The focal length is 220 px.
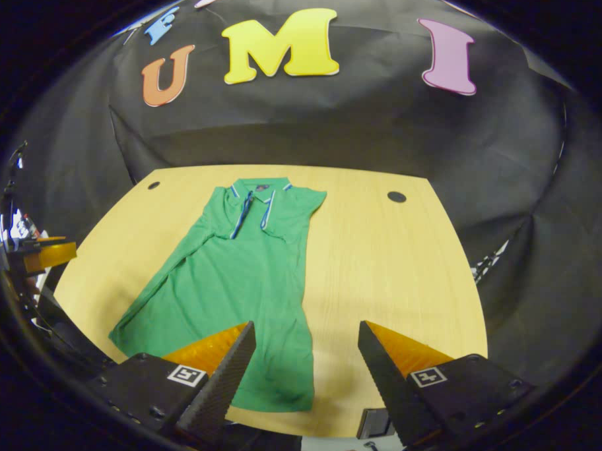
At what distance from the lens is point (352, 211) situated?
20.07 inches

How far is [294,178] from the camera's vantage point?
65.1 cm

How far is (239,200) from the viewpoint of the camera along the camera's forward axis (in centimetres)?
55.4

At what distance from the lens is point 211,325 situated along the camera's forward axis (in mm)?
260

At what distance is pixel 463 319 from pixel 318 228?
346 mm

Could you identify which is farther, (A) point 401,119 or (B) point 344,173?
(B) point 344,173

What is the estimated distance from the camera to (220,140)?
695mm

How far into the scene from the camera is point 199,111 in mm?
607

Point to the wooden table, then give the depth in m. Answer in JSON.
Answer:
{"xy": [387, 268], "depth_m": 0.346}

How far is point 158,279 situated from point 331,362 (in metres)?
0.329

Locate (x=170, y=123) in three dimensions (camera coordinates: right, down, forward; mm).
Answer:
(-509, -478, 656)

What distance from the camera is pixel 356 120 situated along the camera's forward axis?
54.0 centimetres

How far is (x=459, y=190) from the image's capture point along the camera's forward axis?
56.6 cm

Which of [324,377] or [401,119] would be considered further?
[401,119]

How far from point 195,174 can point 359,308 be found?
0.767 meters

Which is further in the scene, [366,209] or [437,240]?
[366,209]

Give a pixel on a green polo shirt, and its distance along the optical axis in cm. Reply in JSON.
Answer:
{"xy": [235, 282], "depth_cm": 32.7}

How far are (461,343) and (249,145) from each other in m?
0.816

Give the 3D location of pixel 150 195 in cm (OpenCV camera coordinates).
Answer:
(-55.4, -14.5, 65.6)
